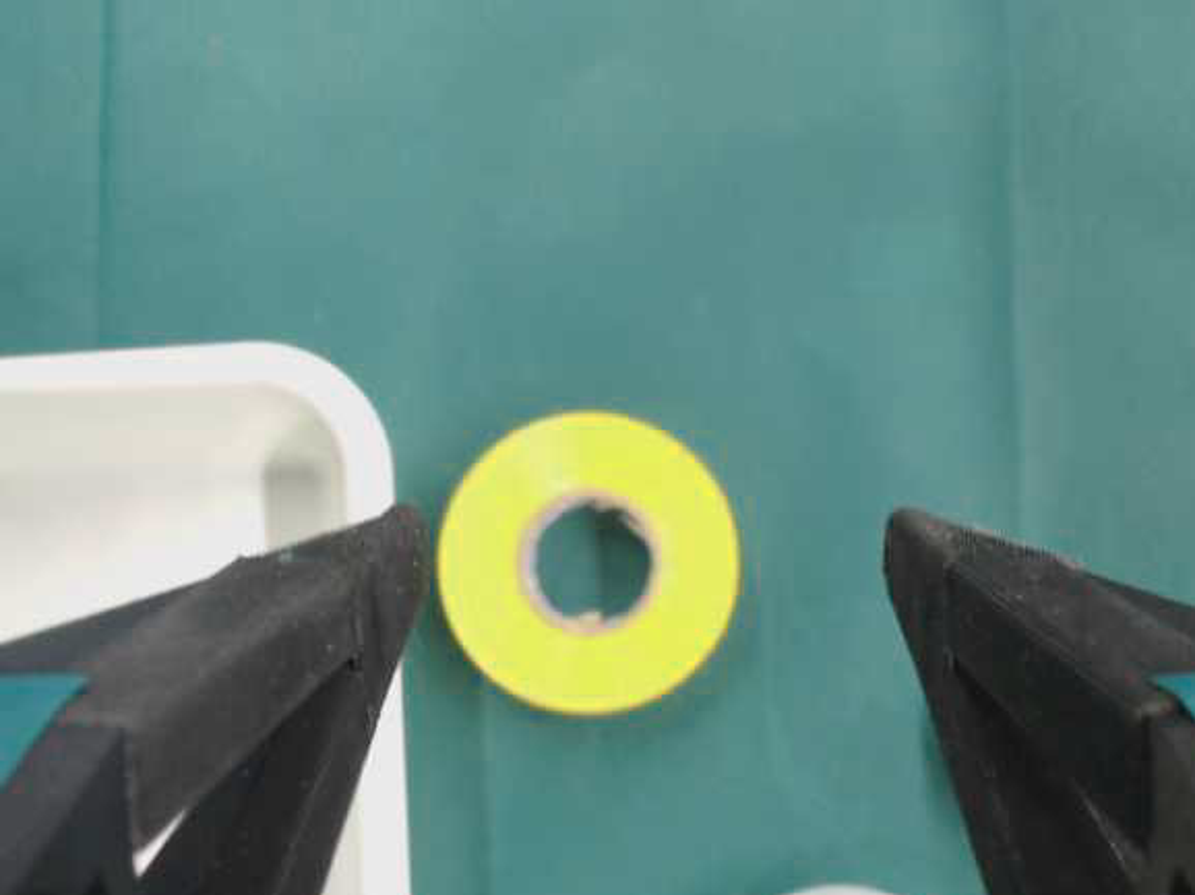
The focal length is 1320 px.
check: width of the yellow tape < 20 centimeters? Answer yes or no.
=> Yes
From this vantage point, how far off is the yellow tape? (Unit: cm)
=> 32.5
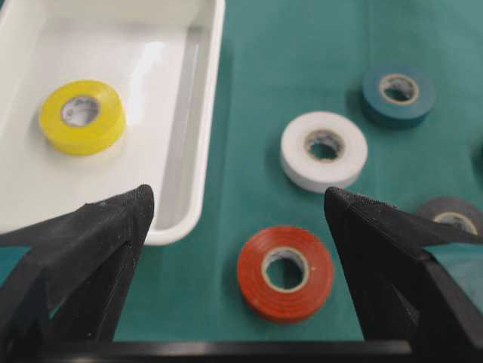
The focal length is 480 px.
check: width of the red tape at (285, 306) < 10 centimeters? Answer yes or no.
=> Yes
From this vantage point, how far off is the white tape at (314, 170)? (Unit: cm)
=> 41.3
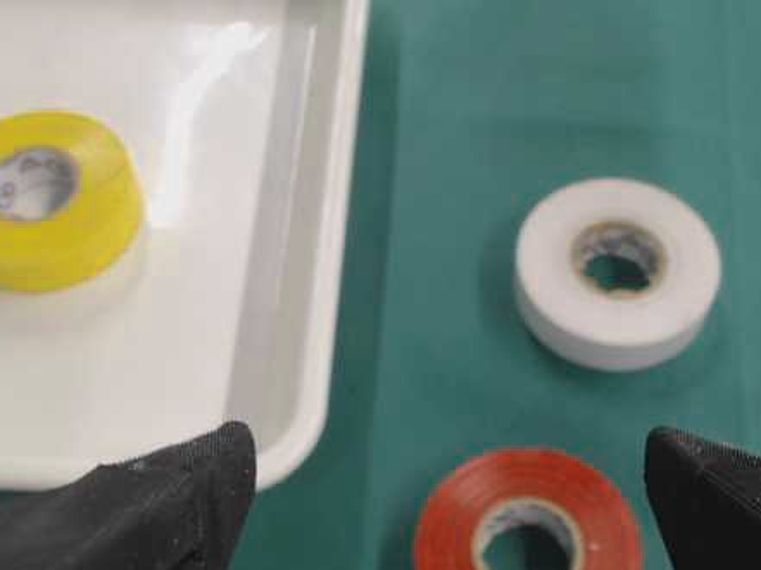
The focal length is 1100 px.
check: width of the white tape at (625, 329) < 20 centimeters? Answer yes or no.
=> Yes
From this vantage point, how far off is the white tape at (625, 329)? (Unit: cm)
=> 39.5
